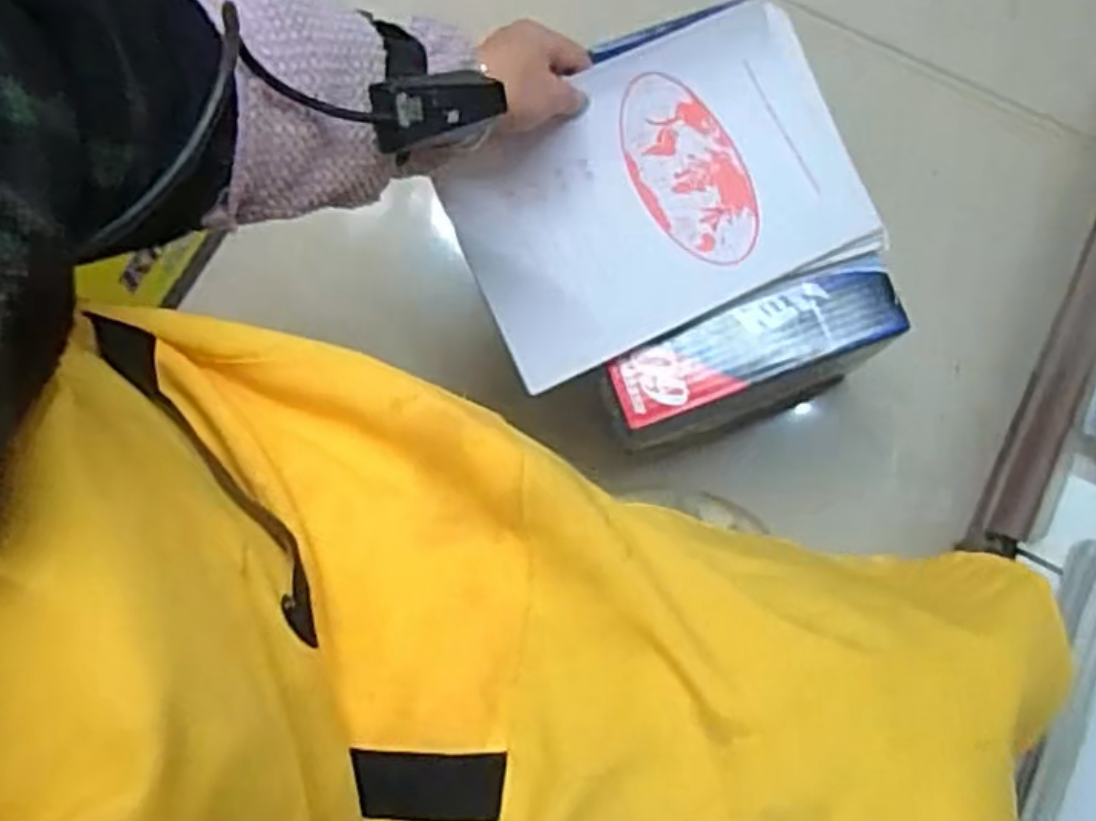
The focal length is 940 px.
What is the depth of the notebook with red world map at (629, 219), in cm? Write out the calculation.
Endpoints: (466, 265), (829, 108)
Actual span ≈ 26.8 cm
Span in pixels = √((829 − 466)² + (265 − 108)²) = 395 px
Depth = focal length × actual span / span in pixels = 940 × 26.8 / 395 = 63.8 cm
